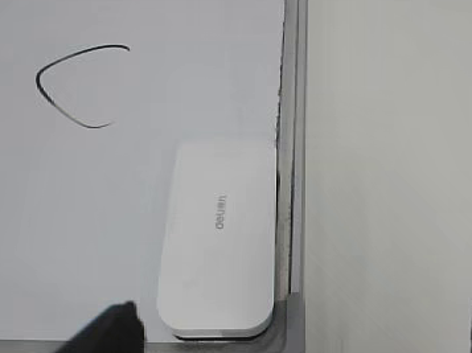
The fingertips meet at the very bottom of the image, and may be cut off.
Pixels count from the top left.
- For alignment with the smooth white rounded eraser near [218, 239], is a rightward move of the end effector required?
- No
- Distance the end effector must still advance to draw level with the smooth white rounded eraser near [218, 239]?
- Roughly 252mm
